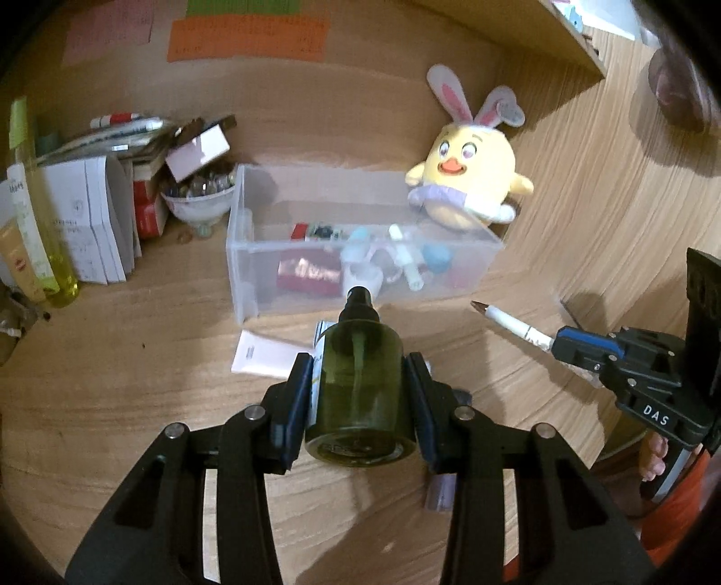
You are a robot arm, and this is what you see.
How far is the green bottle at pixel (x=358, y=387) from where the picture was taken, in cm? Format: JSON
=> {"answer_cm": 9.1}
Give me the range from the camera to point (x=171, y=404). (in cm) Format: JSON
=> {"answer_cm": 14.6}
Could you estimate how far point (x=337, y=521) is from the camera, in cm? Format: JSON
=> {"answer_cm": 11.9}
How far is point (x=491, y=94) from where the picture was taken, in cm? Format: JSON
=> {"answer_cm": 34.2}
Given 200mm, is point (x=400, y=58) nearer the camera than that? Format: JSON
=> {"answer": false}
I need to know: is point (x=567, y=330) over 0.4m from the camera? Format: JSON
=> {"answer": false}
